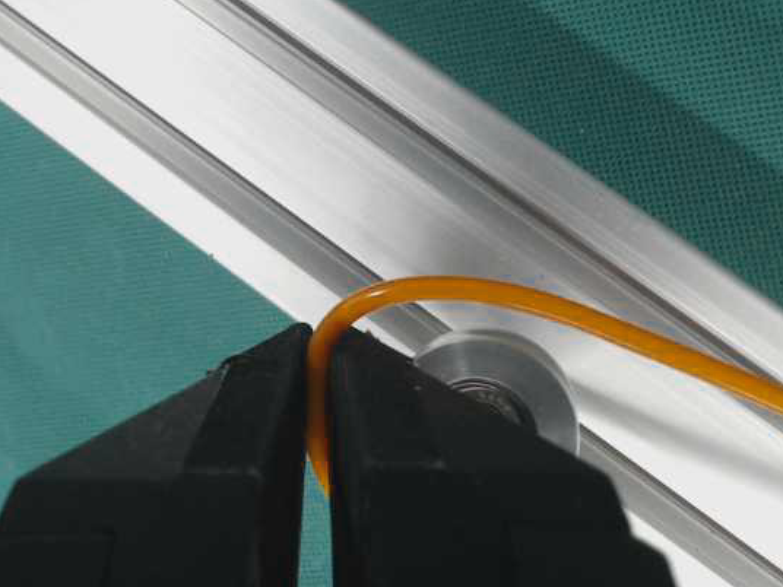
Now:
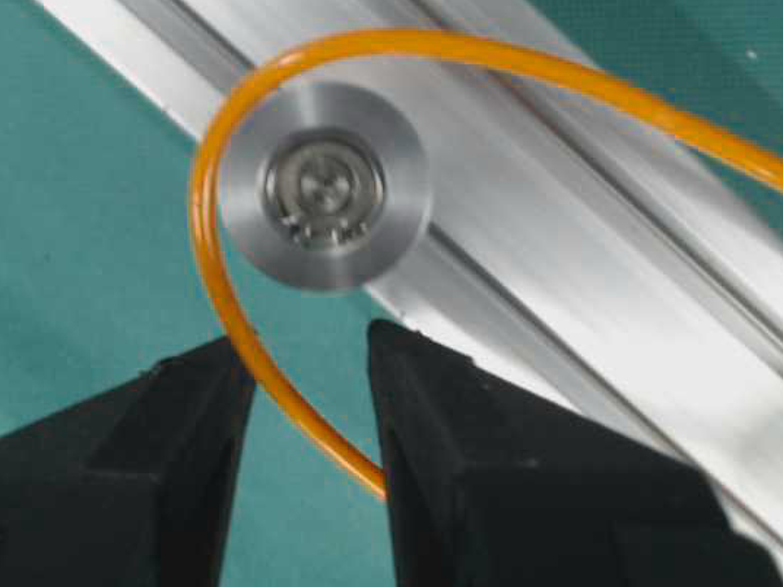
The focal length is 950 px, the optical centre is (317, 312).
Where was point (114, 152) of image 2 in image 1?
hidden
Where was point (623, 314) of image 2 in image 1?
out of view
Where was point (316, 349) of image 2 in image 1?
hidden
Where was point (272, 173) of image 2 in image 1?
hidden
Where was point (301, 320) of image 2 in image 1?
hidden
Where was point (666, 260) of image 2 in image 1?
out of view
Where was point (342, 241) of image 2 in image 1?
hidden
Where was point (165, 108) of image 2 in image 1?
hidden
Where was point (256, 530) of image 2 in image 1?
out of view
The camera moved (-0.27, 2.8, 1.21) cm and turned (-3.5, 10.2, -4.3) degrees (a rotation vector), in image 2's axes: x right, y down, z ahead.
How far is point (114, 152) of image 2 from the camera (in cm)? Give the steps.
In image 1: hidden, so can't triangulate
Estimated depth ≈ 20.6 cm
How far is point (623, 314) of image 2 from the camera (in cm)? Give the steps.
In image 1: out of view, so can't triangulate
Estimated depth ≈ 17.9 cm
